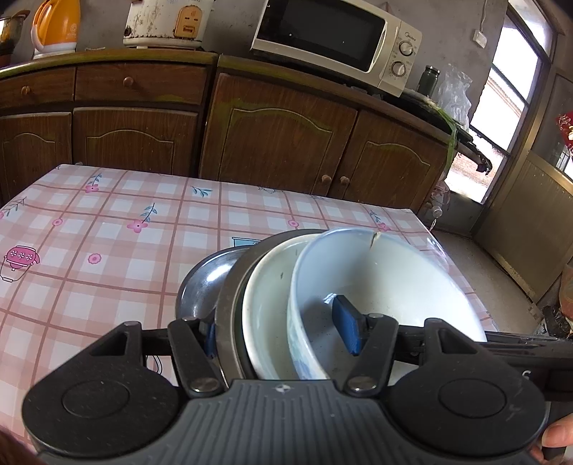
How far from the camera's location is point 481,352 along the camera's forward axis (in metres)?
0.061

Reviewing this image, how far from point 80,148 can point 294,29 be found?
0.648 meters

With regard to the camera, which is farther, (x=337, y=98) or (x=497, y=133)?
(x=497, y=133)

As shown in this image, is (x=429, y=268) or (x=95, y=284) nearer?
(x=429, y=268)

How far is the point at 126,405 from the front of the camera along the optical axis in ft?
0.150

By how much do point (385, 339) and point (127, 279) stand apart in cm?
29.4

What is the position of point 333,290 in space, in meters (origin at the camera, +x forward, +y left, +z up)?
(0.153, -0.029, -0.027)

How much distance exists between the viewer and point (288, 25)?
0.509 metres

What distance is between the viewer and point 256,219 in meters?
0.445

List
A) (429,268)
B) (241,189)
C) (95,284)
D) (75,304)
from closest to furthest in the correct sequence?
(429,268)
(75,304)
(95,284)
(241,189)

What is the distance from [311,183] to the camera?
0.730 meters

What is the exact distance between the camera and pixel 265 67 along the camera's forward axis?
512 mm

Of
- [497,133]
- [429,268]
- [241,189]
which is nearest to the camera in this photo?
[429,268]

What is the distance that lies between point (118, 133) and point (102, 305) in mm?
517

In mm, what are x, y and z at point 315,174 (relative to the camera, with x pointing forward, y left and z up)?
(714, -85, 192)

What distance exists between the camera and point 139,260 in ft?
0.993

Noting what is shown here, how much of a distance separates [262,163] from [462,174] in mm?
1716

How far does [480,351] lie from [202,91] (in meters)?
0.663

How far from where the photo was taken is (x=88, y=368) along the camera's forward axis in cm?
5.3

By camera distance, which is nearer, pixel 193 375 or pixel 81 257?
pixel 193 375

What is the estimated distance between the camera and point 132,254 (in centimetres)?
30.6

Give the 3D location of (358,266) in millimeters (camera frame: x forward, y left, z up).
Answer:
(158, -45, -14)

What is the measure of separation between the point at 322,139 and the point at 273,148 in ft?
0.434
